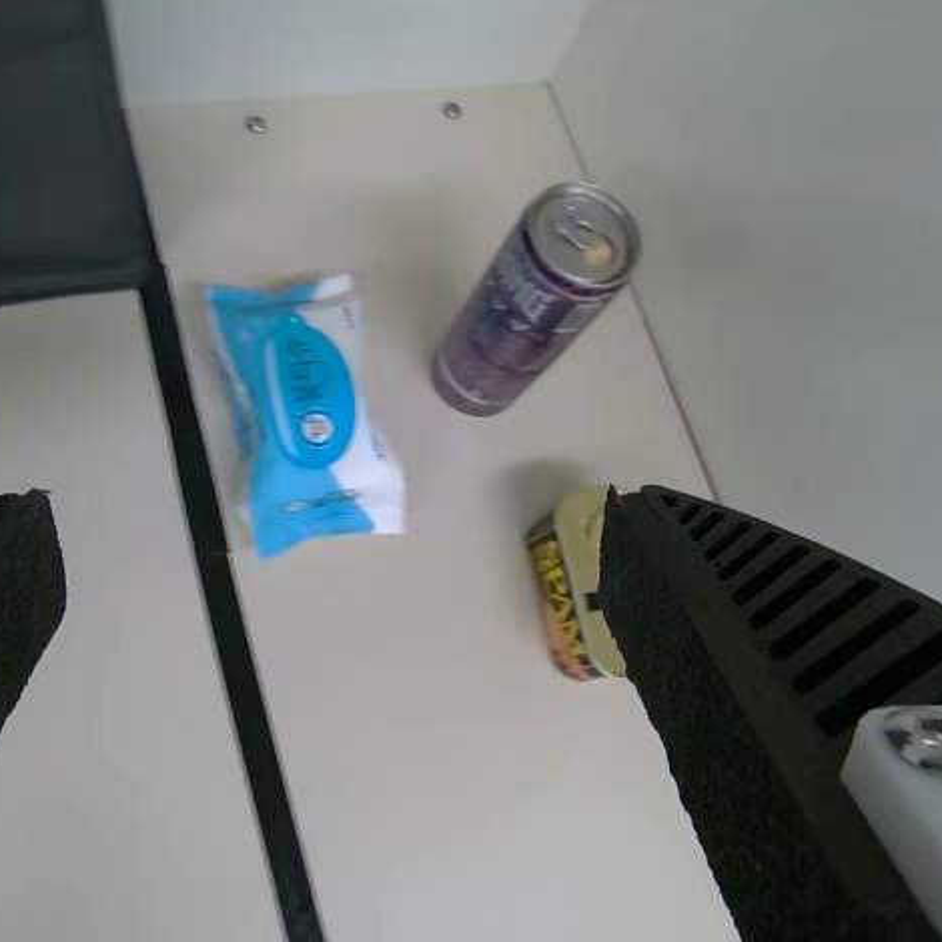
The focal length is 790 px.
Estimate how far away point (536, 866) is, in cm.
40.8
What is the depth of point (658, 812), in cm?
43.2
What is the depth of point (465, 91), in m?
0.570
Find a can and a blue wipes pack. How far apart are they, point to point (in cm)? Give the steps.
Can: pixel (572, 251), depth ≈ 34.6 cm
Blue wipes pack: pixel (321, 476), depth ≈ 39.7 cm
Gap in the image plane ≈ 15.2 cm
Depth gap = 39.7 − 34.6 = 5.1 cm
Distance = √(gap in the image plane² + depth gap²) = √(15.2² + 5.1²) = 16.0 cm
